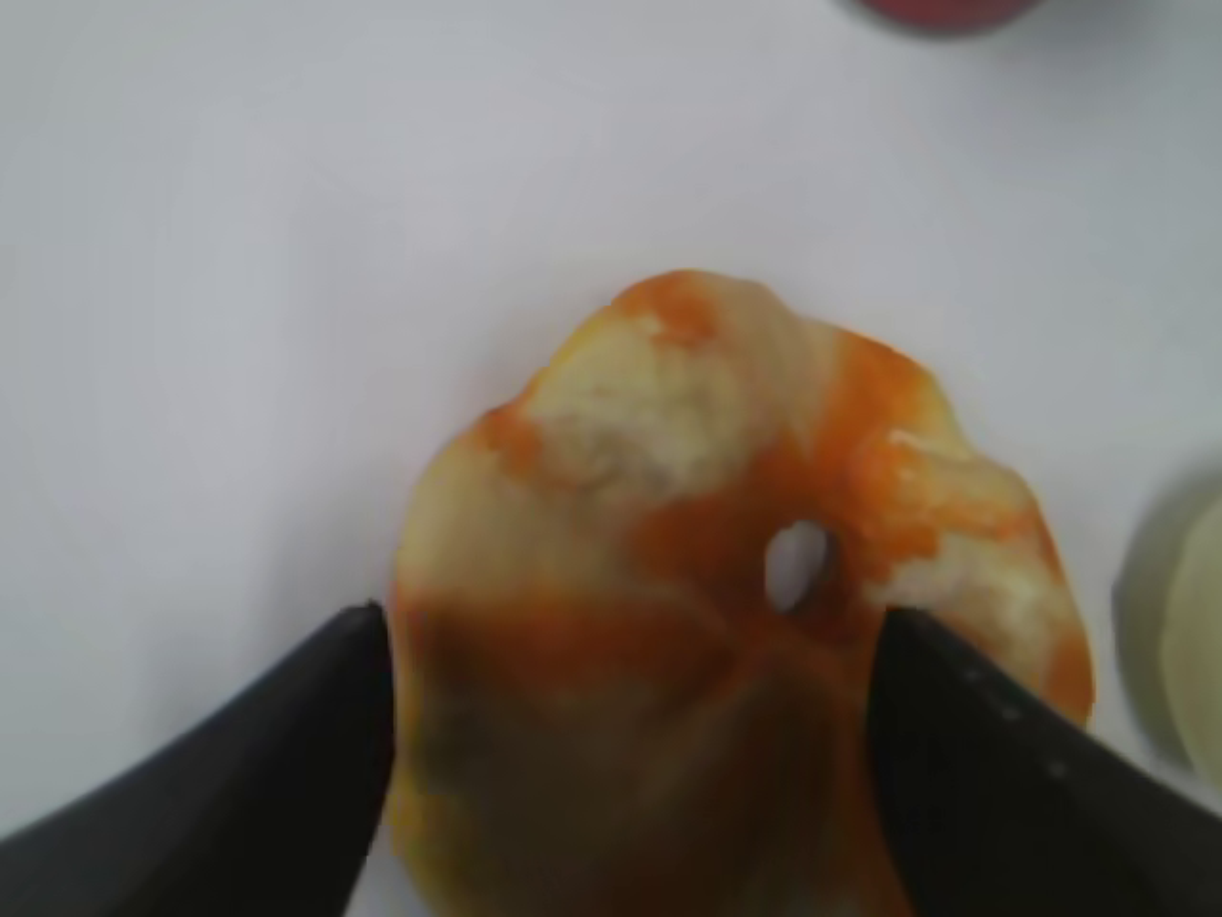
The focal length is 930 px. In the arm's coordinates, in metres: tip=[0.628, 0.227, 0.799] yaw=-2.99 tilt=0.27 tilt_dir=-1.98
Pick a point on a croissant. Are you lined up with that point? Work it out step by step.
Croissant: at (728, 575)
Where the gripper would land: (633, 685)
Error right in the image ≈ 0.013 m
Error up in the image ≈ 0.013 m
Image right, in the arm's axes = (cos(yaw), sin(yaw)) = (cos(-2.99), sin(-2.99)) = (-0.989, -0.151)
Image up, in the arm's axes = (-sin(yaw), cos(yaw)) = (0.151, -0.989)
Move = error right × image right + error up × image up = 0.013 × (-0.989, -0.151) + 0.013 × (0.151, -0.989) = (-0.011, -0.015) m
Goal = tip + move = (0.628, 0.227) + (-0.011, -0.015) = (0.617, 0.212) m
Distance to move = √((-0.011)² + (-0.015)²) = 0.019 m
Lined up (within 0.02 m)? 0.019 < 0.02, so yes
